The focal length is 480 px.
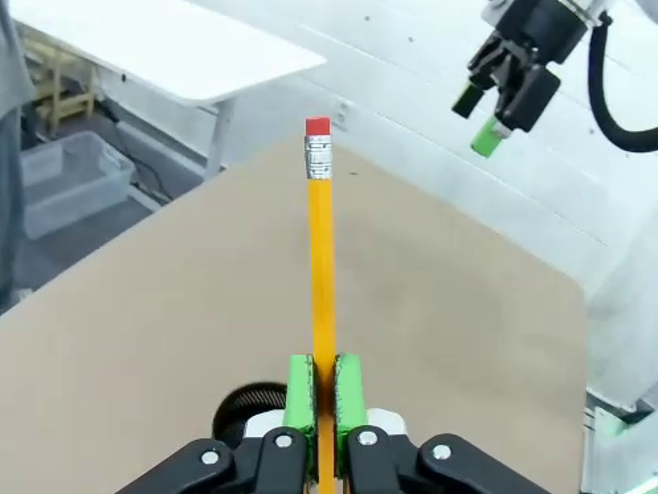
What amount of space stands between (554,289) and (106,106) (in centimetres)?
244.0

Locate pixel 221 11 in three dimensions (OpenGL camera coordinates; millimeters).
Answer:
(-437, 981, -1797)

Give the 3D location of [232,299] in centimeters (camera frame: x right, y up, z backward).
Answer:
(-10.1, -5.6, -49.6)

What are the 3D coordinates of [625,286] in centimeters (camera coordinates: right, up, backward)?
(112.7, -14.5, -158.1)

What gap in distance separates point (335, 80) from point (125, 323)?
4.952ft

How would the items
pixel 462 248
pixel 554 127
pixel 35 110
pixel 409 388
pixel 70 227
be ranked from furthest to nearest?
pixel 35 110 > pixel 70 227 > pixel 554 127 > pixel 462 248 > pixel 409 388

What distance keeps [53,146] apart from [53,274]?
0.653 m

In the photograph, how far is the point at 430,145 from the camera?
1698 mm

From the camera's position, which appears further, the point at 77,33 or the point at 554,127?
the point at 554,127

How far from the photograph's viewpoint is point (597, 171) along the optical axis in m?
1.478

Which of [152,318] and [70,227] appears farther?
[70,227]

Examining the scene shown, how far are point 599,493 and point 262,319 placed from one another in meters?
0.582

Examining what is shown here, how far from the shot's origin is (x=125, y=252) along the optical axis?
493mm

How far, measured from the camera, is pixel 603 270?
1.605 metres

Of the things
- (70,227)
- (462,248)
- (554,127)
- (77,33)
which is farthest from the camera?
(70,227)

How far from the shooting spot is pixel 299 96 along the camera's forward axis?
5.992 feet

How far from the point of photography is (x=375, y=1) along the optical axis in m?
1.537

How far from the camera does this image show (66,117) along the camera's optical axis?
2.288 meters

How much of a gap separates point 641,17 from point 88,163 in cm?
228.4

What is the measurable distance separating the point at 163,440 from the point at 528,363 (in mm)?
443

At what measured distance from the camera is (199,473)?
0.089 m

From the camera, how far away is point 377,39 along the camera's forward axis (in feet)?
5.256

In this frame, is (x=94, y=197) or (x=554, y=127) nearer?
(x=554, y=127)
